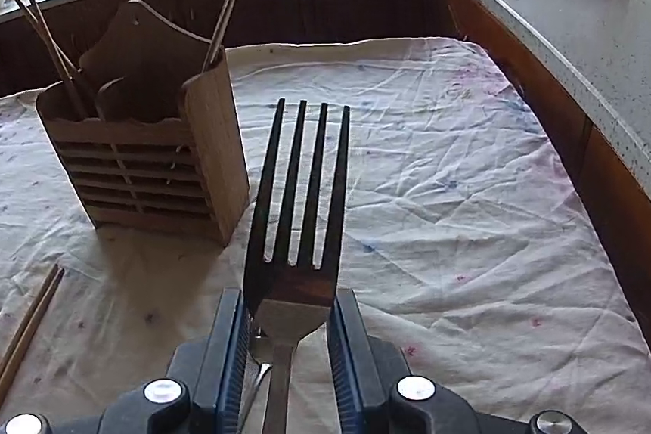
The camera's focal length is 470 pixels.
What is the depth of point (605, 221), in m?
0.383
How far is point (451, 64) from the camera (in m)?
0.547
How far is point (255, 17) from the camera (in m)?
1.304
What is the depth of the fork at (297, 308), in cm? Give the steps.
True size ≈ 2.1 cm
Opposite edges: (246, 302), (330, 312)
Size in pixels = √((330 - 246)² + (312 - 302)²) = 85 px
Distance = focal length × true size / size in pixels = 470 × 2.1 / 85 = 11.6 cm
